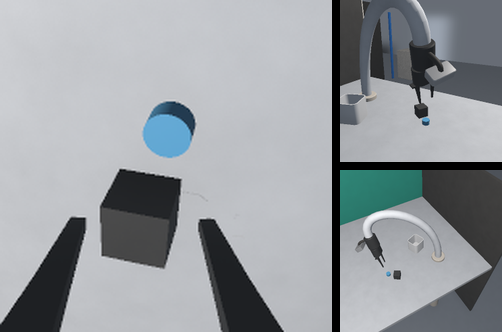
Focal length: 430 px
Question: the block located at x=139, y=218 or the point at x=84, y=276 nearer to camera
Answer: the block located at x=139, y=218

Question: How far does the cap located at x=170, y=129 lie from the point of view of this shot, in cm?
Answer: 23.6 centimeters

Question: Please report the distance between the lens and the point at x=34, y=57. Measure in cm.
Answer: 24.7 centimeters

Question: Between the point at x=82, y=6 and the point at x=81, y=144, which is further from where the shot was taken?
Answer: the point at x=81, y=144

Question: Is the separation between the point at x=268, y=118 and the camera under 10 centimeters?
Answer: no

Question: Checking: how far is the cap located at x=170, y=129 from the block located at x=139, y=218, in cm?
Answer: 5.3 centimeters

